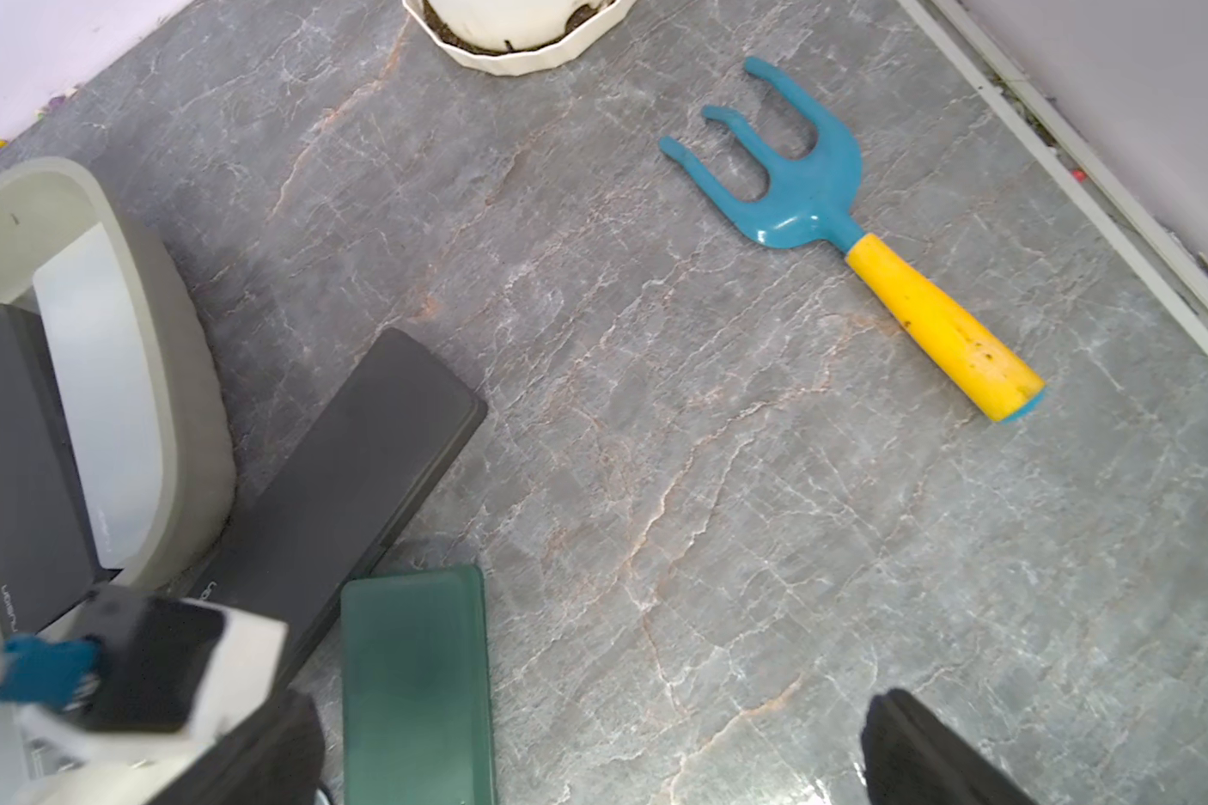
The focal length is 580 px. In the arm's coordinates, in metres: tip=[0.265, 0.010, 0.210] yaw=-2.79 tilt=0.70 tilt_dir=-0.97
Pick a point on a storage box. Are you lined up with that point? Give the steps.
Storage box: pixel (177, 326)
Where the gripper would land if lowered straight down: (665, 598)
Error right in the image ~ -0.273 m
Error up in the image ~ 0.134 m
Image right, in the arm's axes = (cos(yaw), sin(yaw)) = (cos(-2.79), sin(-2.79)) = (-0.939, -0.344)
Image up, in the arm's axes = (-sin(yaw), cos(yaw)) = (0.344, -0.939)
Move = error right * image right + error up * image up = -0.273 * (-0.939, -0.344) + 0.134 * (0.344, -0.939) = (0.302, -0.032) m
Goal = tip + move = (0.265, 0.010) + (0.302, -0.032) = (0.567, -0.022) m
Length of the move = sqrt(0.302**2 + (-0.032)**2) = 0.304 m
Lined up (within 0.02 m)? 0.304 >= 0.02, so no
